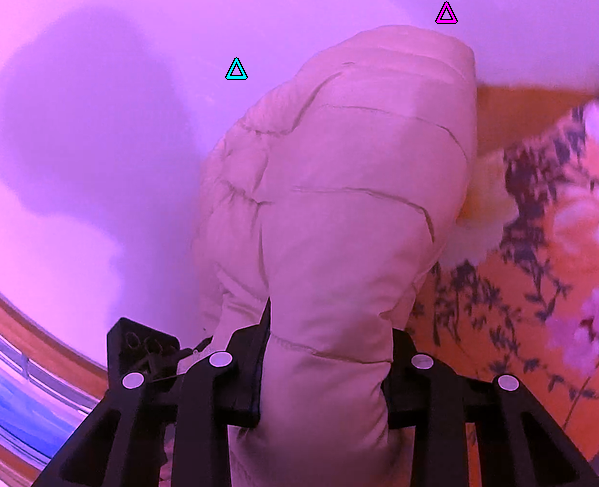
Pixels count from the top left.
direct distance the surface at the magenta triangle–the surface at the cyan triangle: 26.7 cm
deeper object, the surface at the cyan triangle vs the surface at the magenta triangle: The surface at the cyan triangle
